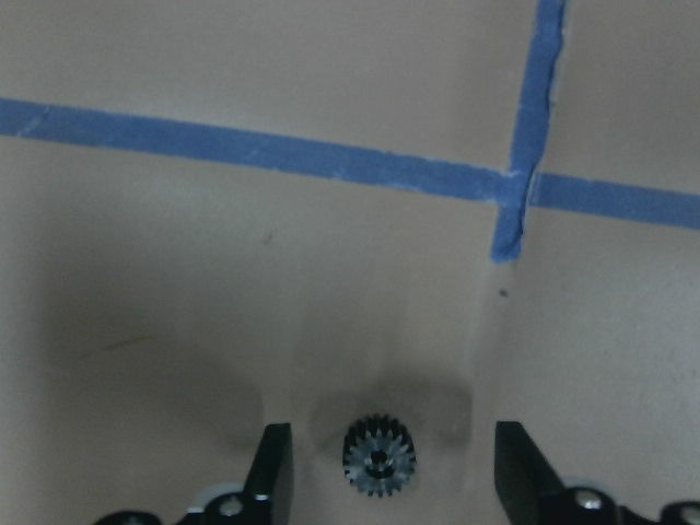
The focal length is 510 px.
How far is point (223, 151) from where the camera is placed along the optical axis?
14.5 cm

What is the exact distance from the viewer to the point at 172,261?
0.15m

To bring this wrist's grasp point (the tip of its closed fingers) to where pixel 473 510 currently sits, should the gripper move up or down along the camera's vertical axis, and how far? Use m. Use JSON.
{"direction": "down", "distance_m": 0.023}

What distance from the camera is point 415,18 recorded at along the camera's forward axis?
0.14m

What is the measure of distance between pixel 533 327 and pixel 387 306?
0.04 m

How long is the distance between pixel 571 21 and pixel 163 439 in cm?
17.3

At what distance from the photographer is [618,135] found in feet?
0.48

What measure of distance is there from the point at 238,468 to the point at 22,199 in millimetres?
104

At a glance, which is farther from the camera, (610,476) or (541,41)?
(610,476)

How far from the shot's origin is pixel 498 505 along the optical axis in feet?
0.54

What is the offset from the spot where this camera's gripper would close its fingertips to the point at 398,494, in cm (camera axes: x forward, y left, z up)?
(0.4, -0.2, -1.7)

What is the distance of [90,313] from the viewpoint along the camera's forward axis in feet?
0.50

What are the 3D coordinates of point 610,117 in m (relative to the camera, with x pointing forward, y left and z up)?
(0.145, -0.074, 0.042)

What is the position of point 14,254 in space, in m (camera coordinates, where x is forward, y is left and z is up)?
(0.149, 0.100, 0.003)

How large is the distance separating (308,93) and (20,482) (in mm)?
152

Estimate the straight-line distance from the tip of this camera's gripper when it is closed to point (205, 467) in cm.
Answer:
6.0

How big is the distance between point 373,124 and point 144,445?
0.12m

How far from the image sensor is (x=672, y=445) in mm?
163

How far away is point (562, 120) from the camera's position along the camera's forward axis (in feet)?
0.48

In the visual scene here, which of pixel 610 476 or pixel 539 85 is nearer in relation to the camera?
pixel 539 85

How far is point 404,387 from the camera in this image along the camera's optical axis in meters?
0.16

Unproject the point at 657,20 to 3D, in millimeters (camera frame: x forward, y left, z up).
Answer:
(141, -85, 68)

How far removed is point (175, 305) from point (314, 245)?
1.80 inches

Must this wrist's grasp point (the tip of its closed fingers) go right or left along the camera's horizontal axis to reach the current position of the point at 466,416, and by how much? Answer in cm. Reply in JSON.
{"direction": "right", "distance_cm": 2.3}
